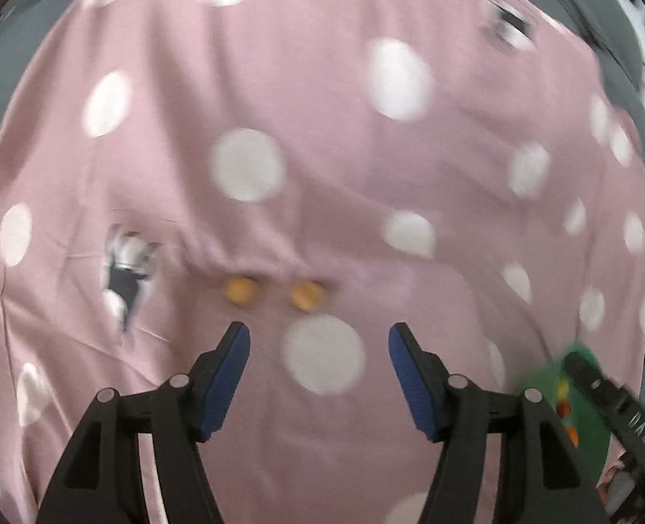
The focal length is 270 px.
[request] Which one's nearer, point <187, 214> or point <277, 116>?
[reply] Point <187, 214>.
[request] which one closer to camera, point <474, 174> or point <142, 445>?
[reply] Point <142, 445>.
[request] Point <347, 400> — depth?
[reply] 8.0 inches.
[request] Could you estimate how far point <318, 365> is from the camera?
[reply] 8.5 inches.
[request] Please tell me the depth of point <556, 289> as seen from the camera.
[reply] 13.2 inches.
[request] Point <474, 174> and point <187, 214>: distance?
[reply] 11.3 inches.
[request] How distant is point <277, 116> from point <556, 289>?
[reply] 19.3 inches.
